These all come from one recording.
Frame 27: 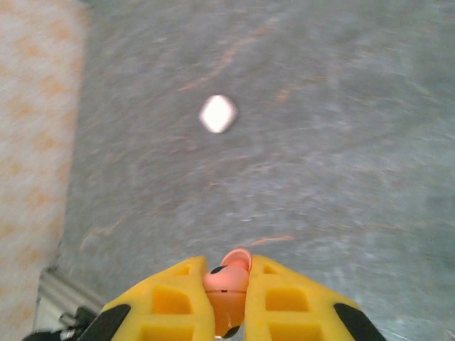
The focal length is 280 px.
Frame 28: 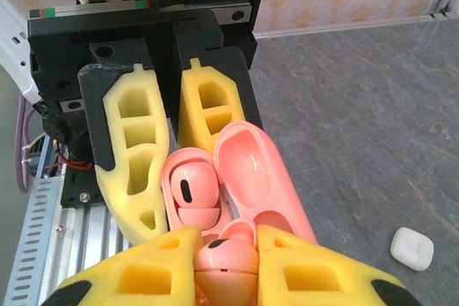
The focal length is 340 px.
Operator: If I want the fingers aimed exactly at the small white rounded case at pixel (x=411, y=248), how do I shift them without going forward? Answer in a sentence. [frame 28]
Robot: The alignment correction needed for the small white rounded case at pixel (x=411, y=248) in the gripper frame is 22.0 cm to the right and 24.9 cm down.
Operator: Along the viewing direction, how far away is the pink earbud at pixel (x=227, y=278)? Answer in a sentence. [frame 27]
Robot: The estimated depth of the pink earbud at pixel (x=227, y=278) from the camera is 7.7 cm.
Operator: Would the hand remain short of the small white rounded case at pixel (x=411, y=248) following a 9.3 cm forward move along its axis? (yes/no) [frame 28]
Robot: yes
